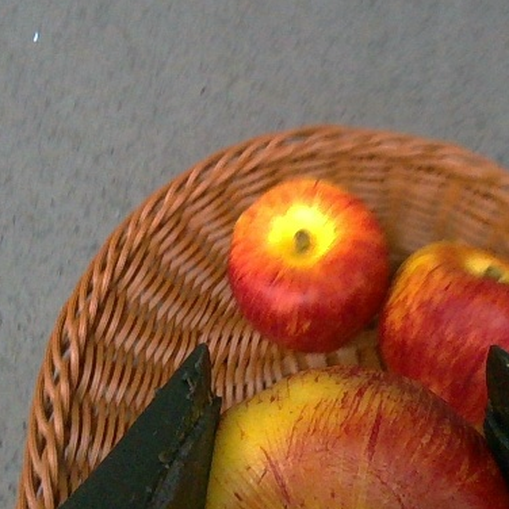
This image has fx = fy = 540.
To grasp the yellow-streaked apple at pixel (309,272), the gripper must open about 6.5 cm.
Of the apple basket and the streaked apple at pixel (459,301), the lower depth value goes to the streaked apple.
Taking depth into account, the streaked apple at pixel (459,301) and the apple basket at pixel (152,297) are 13.4 cm apart.
